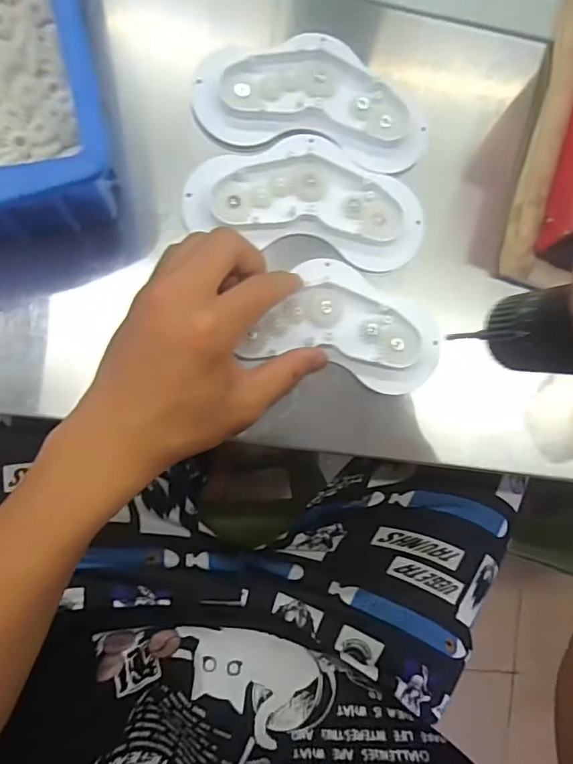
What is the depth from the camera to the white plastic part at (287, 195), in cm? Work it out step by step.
Edge pixels: (186, 182), (423, 234)
Real size parallel to the image plane ≈ 15.3 cm
Size in the image = √((423 - 186)² + (234 - 182)²) = 243 px
Focal length ≈ 510 px
Depth = focal length × real size / size in the image = 510 × 15.3 / 243 = 32.1 cm
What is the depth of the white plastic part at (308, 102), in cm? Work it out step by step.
Edge pixels: (192, 90), (426, 130)
Real size parallel to the image plane ≈ 15.1 cm
Size in the image = √((426 - 192)² + (130 - 90)²) = 237 px
Depth = focal length × real size / size in the image = 510 × 15.1 / 237 = 32.5 cm
